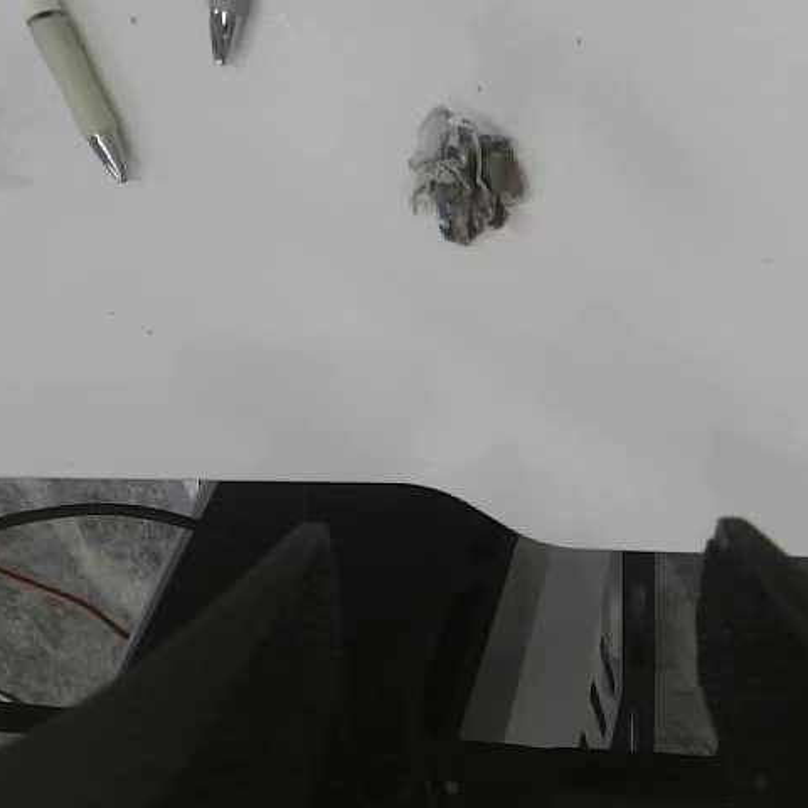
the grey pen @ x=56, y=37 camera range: 265 mm
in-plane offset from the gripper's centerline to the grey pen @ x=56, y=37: left: 142 mm; up: 61 mm
